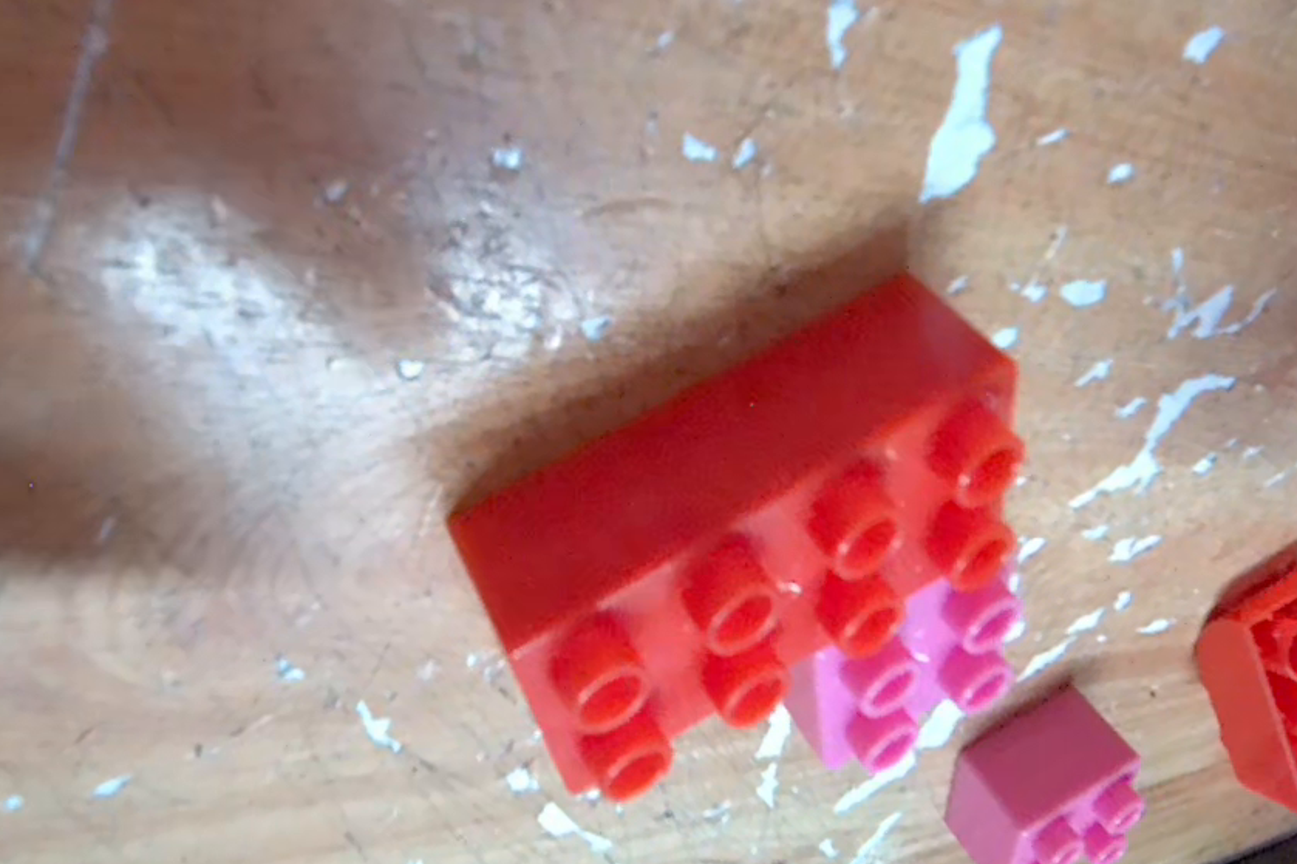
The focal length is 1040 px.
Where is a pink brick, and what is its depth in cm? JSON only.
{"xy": [1042, 806], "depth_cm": 20.9}
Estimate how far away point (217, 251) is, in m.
0.087
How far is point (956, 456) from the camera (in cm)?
11.3
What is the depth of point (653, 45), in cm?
9.4
